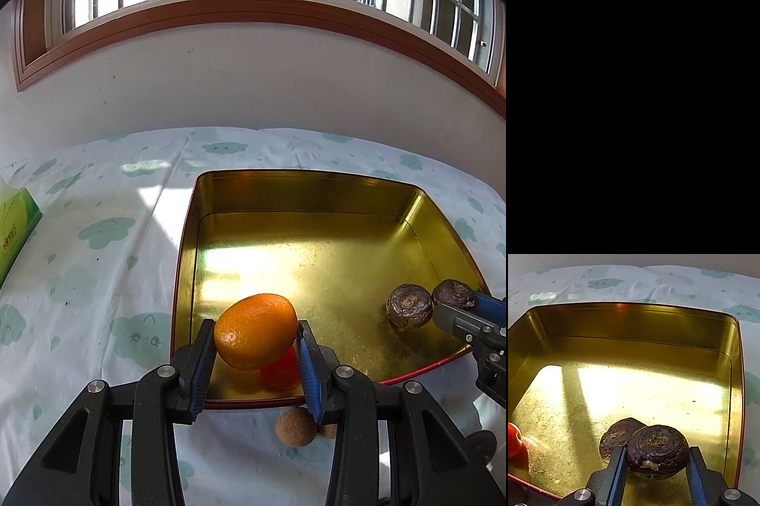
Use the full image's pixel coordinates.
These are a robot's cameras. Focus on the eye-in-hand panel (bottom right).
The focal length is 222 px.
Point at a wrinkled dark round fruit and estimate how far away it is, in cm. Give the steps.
Position in the image: (657, 450)
Opposite edges: (627, 449), (688, 454)
Size in the image = √((688 - 627)² + (454 - 449)²) = 61 px
True size ≈ 3.1 cm
Depth = focal length × true size / size in the image = 222 × 3.1 / 61 = 11.3 cm
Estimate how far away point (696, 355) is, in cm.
21.9
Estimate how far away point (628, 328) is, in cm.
22.2
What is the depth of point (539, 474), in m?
0.15
